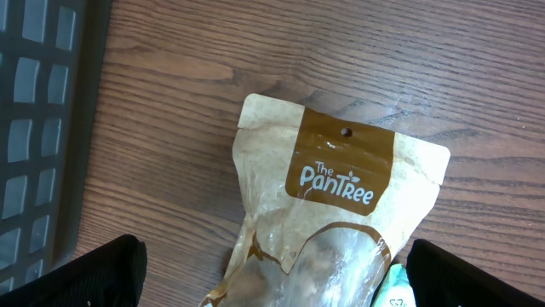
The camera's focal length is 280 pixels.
to reach the brown PanTree pouch at (341, 178) do the jaws go right? Return a boolean.
Answer:
true
Is the brown PanTree pouch at (341, 178) still farther away than 100 mm along the line the tool tip is pointing? Return a boolean.
Answer:
false
